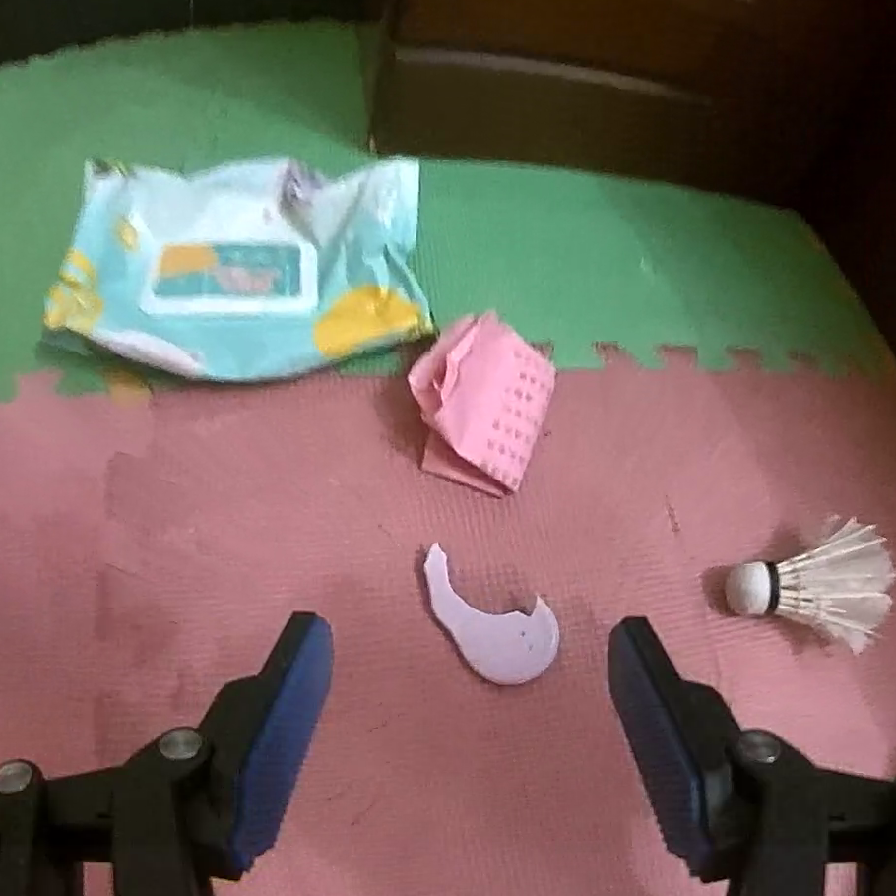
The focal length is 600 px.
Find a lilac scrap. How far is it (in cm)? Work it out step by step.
Position in the image: (493, 633)
Endpoints: (424, 592), (553, 662)
Size in pixels = sqrt((553 - 424)^2 + (662 - 592)^2) = 147 px
Real size ≈ 6.1 cm
Depth = focal length * real size / size in pixels = 600 * 6.1 / 147 = 24.9 cm
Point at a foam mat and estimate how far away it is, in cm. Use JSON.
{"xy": [257, 508], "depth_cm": 25.9}
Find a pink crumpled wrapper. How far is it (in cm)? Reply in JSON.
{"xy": [488, 410], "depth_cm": 27.7}
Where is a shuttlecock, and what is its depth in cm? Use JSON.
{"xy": [818, 587], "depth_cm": 24.9}
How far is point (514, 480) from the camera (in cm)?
27.5
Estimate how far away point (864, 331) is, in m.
0.429
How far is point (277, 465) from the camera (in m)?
0.271
